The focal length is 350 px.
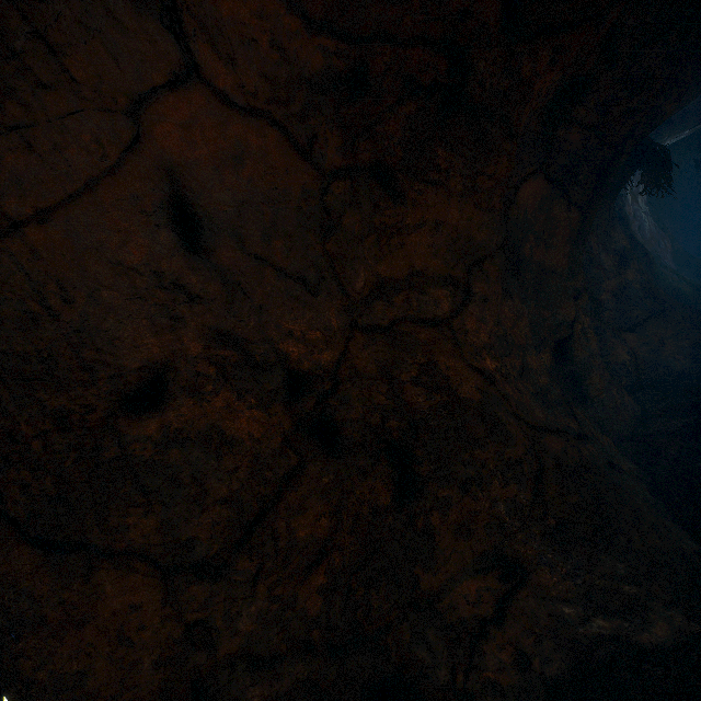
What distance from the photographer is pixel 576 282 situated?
5855 mm

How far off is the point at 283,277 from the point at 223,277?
1.54 ft

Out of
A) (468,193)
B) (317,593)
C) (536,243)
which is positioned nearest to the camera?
(317,593)

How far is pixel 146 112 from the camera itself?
1862 millimetres

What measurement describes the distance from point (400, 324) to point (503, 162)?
1745 millimetres

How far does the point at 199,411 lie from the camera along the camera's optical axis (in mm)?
2154

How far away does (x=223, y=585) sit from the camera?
1953 millimetres

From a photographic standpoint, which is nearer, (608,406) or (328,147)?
(328,147)

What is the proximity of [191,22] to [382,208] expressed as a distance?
1.83 metres

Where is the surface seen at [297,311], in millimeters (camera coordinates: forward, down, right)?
(2848, -316, -432)

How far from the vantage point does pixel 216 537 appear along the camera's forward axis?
79.7 inches

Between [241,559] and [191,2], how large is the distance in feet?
9.61

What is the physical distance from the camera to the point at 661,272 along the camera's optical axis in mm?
9633

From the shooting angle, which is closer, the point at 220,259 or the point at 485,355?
the point at 220,259

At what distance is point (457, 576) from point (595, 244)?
22.5 feet

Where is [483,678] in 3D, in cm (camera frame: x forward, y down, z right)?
(249, 233, 95)

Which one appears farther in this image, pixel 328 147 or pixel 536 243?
pixel 536 243

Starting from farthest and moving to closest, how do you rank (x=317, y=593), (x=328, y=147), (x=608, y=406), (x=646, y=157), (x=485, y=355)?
(x=646, y=157)
(x=608, y=406)
(x=485, y=355)
(x=328, y=147)
(x=317, y=593)

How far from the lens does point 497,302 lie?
418 centimetres

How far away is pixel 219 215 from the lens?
231 centimetres

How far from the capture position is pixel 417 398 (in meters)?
3.19

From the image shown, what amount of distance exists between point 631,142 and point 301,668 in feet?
23.4

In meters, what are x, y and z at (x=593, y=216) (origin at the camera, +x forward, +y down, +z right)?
(5.65, -2.16, 3.91)
